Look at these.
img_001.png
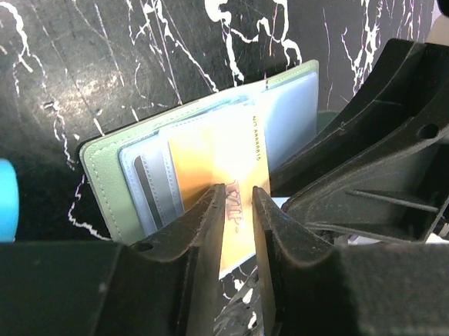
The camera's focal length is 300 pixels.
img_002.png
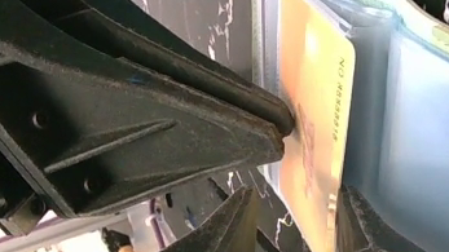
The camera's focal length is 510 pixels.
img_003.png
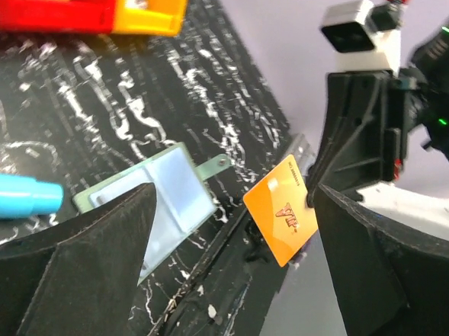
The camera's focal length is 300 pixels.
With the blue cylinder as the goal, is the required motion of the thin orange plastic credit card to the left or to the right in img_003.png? Left.
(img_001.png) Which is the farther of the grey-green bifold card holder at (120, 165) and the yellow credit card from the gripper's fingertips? The grey-green bifold card holder.
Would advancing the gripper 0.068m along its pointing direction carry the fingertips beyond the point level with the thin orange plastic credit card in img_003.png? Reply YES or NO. YES.
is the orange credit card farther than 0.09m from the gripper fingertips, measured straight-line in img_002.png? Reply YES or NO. NO.
